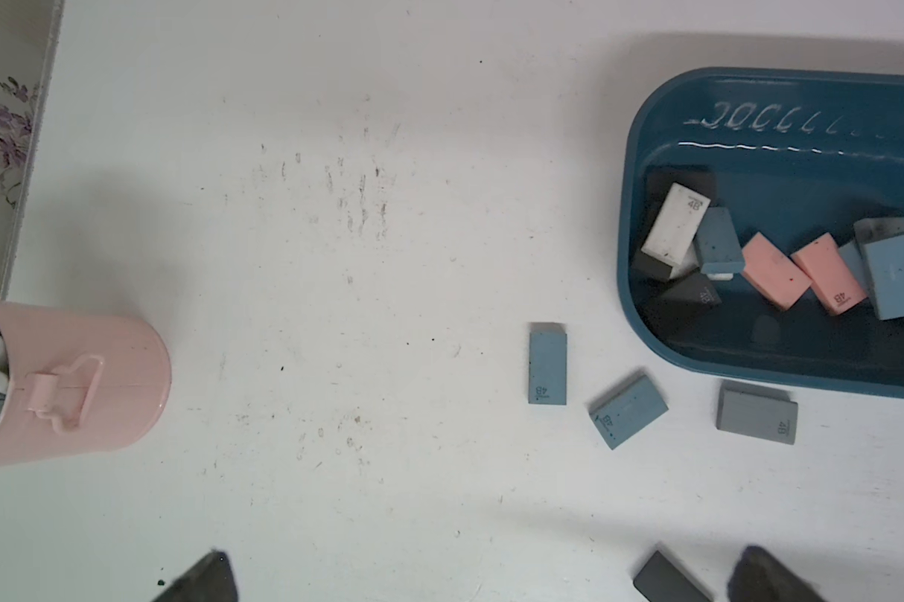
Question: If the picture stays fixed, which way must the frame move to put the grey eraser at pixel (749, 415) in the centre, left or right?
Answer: right

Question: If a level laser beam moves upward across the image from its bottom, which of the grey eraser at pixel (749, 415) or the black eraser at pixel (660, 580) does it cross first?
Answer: the black eraser

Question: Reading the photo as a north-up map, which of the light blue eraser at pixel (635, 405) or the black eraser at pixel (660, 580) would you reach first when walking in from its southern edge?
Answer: the black eraser

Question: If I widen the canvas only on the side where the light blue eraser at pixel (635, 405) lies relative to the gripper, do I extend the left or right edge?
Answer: right

